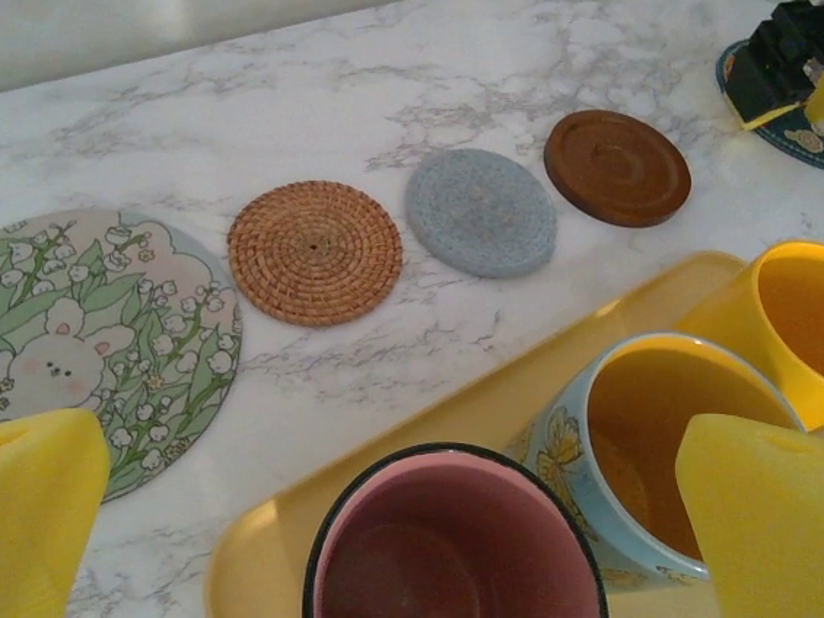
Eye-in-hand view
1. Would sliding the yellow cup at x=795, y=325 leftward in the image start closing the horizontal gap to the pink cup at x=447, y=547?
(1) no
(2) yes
2
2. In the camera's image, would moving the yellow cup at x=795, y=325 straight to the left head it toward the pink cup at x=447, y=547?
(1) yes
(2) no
1
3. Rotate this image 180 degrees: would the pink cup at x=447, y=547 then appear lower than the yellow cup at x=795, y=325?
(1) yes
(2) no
2
